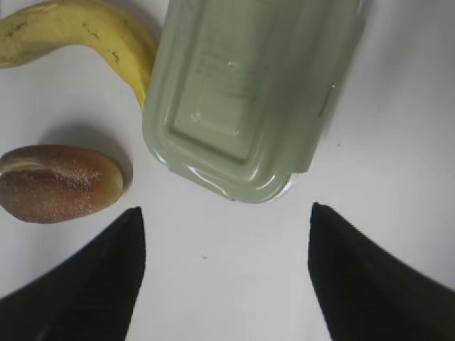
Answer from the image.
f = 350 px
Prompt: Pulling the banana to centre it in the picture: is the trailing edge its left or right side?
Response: left

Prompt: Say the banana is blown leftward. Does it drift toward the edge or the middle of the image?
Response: the edge

